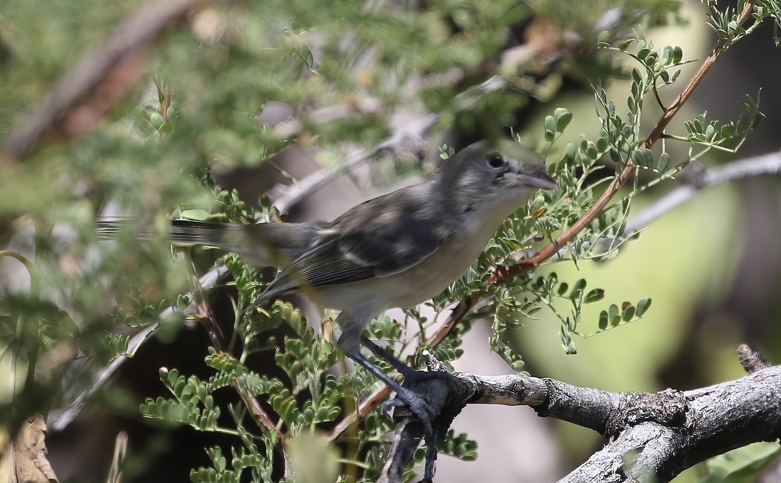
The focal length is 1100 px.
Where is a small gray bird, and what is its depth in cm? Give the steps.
Location: (386, 243)
Edges: (98, 230), (558, 187)
Span in pixels = √((558 − 98)² + (230 − 187)²) = 462 px
True span ≈ 11.3 cm
Distance = focal length × true span / span in pixels = 1100 × 11.3 / 462 = 26.9 cm
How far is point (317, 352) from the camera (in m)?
0.216
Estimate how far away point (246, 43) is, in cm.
15.1
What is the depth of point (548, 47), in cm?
29.1
